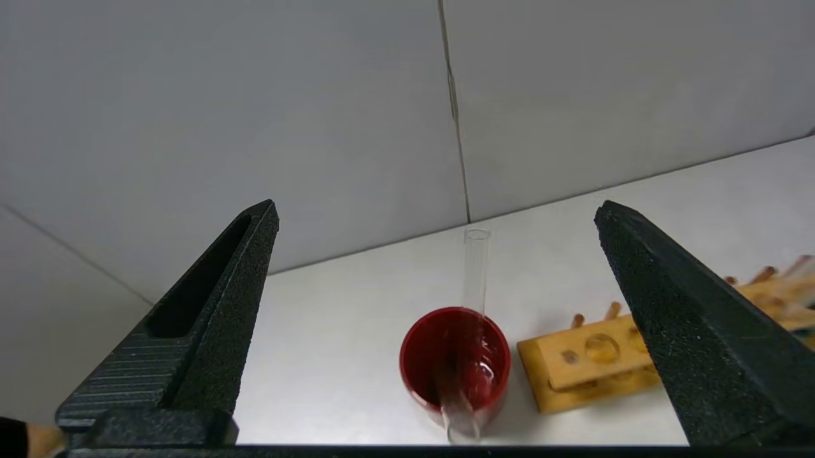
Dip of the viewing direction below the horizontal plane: 51 degrees
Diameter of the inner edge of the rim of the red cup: 7.3 cm
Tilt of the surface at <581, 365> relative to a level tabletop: 5 degrees
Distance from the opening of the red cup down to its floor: 8.0 cm
